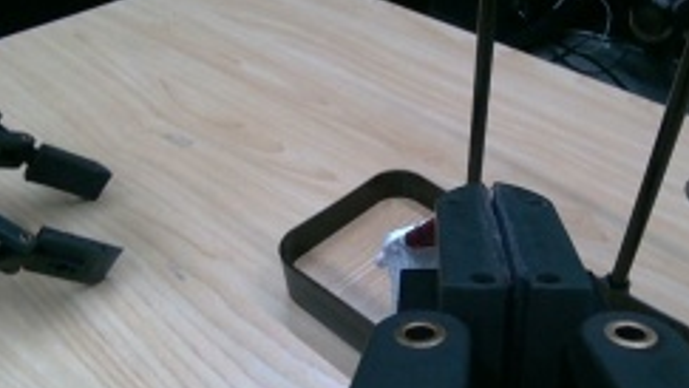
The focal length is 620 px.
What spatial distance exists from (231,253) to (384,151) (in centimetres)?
12.9

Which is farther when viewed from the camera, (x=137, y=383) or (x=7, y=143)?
(x=7, y=143)

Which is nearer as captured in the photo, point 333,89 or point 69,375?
point 69,375

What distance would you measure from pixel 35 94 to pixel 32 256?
0.23m

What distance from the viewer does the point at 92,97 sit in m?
0.49

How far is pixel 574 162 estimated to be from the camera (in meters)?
0.41

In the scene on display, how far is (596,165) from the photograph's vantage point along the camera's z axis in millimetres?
403

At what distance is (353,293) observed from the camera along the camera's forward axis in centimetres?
31.7

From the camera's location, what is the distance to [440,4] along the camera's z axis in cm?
167.3

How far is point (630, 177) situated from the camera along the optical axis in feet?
1.29

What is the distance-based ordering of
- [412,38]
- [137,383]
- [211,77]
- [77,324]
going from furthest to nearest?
[412,38] → [211,77] → [77,324] → [137,383]

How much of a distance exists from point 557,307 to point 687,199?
357 mm

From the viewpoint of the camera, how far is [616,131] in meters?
0.43

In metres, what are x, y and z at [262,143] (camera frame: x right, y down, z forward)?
(-0.054, -0.035, 0.440)

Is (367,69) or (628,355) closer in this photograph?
(628,355)

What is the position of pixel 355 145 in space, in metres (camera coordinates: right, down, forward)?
(0.009, -0.033, 0.432)

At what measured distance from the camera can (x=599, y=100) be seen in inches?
18.43

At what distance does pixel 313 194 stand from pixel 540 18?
1.58 m

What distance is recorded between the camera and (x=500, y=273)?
0.08 meters

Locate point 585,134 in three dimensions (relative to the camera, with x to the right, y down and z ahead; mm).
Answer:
(177, -44, 433)

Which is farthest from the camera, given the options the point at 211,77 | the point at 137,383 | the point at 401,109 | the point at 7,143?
the point at 211,77

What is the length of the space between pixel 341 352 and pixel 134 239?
145mm

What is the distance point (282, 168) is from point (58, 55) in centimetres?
24.7
